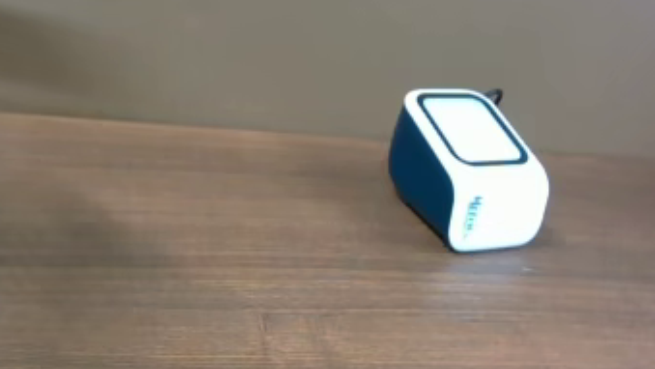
Of the point at [211, 47] and the point at [335, 244], the camera is closer to the point at [335, 244].
Of the point at [254, 356] and the point at [4, 122], the camera is closer to the point at [254, 356].
Of the point at [534, 238] and the point at [497, 82], the camera is closer to the point at [534, 238].
The 3D distance between the point at [497, 82] and the point at [335, 244] comes to 29.3 centimeters.
